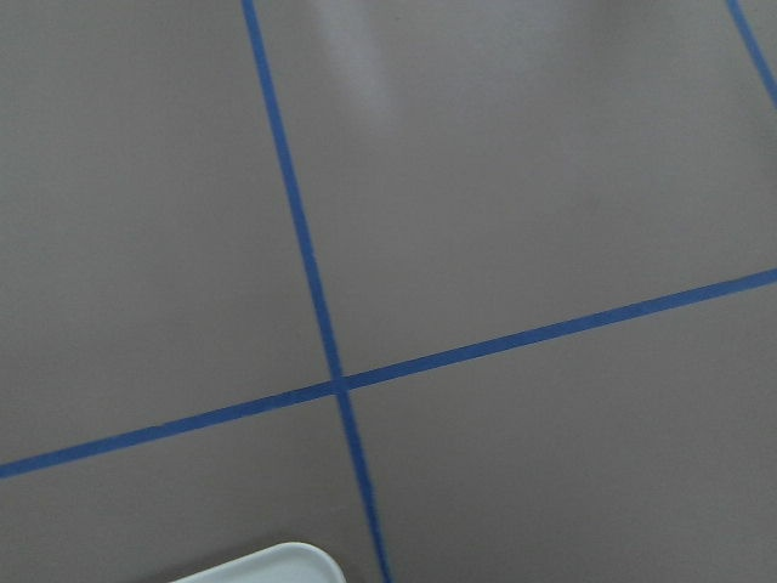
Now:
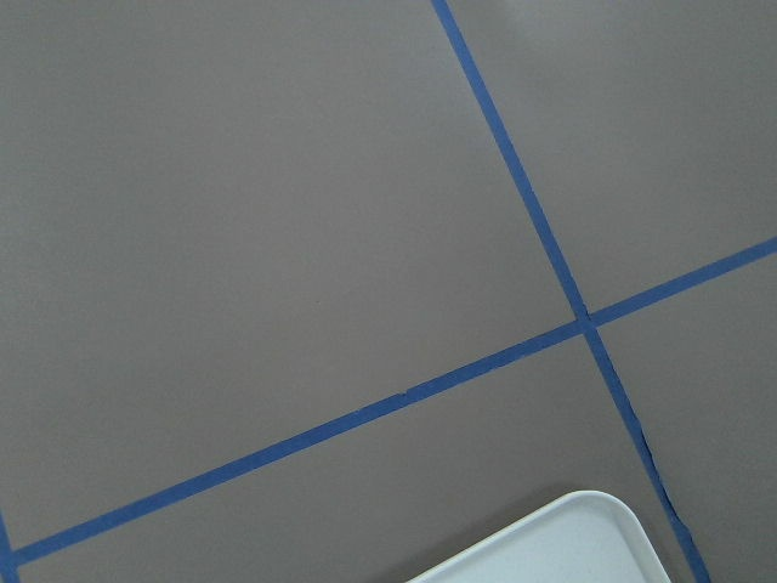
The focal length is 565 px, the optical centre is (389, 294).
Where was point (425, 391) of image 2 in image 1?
[179, 427]
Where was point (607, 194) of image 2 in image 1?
[385, 266]
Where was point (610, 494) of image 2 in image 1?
[324, 551]
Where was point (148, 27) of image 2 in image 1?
[13, 77]
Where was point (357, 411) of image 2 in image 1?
[115, 437]
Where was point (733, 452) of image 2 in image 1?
[457, 527]
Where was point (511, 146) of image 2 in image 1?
[305, 212]
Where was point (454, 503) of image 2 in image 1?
[184, 534]
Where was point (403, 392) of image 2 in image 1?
[160, 426]
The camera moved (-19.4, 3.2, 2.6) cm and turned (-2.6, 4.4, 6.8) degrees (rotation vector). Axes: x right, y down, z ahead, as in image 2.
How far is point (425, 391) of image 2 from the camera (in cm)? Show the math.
In image 1: (179, 427)
Lens distortion: small
Without the rotation = (179, 427) rotated by (2.6, -4.4, -6.8) degrees = (147, 431)
Disparity in x = 147 - 425 = -278 px
Pixels from centre = 147 - 389 = -242 px
Depth = (focal length * move right - pixels from centre * move ahead) / disparity = (565 * (-19.4) - (-242) * 2.6) / (-278) = (-10961 - (-629.2)) / (-278) = -10331.8 / (-278) = 37.2 cm
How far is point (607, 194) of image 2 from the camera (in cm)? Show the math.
In image 1: (385, 266)
Lens distortion: small
Without the rotation = (385, 266) rotated by (2.6, -4.4, -6.8) degrees = (337, 243)
Disparity in x = 337 - 607 = -270 px
Pixels from centre = 337 - 389 = -52 px
Depth = (focal length * move right - pixels from centre * move ahead) / disparity = (565 * (-19.4) - (-52) * 2.6) / (-270) = (-10961 - (-135.2)) / (-270) = -10825.8 / (-270) = 40.1 cm
